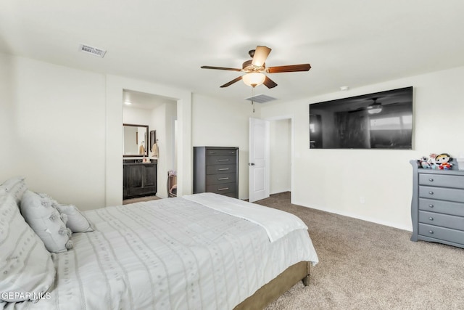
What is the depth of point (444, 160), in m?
2.895
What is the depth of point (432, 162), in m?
2.945
